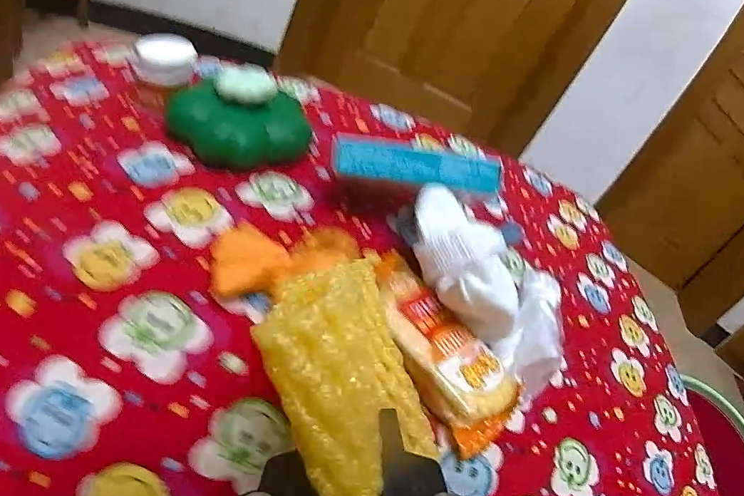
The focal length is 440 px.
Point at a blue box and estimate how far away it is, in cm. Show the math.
Pixel: (414, 168)
Opposite edges: (331, 153), (502, 177)
Size in pixels = √((502 - 331)² + (177 - 153)²) = 173 px
Actual size ≈ 9.0 cm
Distance = focal length · actual size / size in pixels = 440 · 9.0 / 173 = 22.9 cm
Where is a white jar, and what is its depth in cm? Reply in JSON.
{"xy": [162, 59], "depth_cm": 22.2}
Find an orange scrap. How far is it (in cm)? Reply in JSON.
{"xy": [243, 264], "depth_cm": 18.3}
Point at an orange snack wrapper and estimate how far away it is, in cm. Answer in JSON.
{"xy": [450, 357], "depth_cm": 17.7}
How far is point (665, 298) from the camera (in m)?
1.78
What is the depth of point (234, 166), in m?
0.23
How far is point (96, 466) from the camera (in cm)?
12.1
